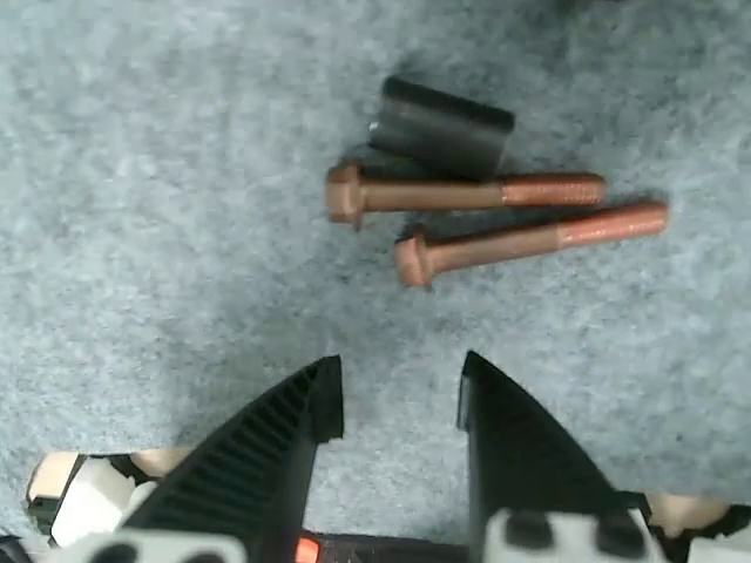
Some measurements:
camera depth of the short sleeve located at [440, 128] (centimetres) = 12.1
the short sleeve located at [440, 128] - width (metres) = 0.018
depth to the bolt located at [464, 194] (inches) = 5.1
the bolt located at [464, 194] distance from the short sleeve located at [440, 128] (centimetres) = 1.7
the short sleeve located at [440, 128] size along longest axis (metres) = 0.030
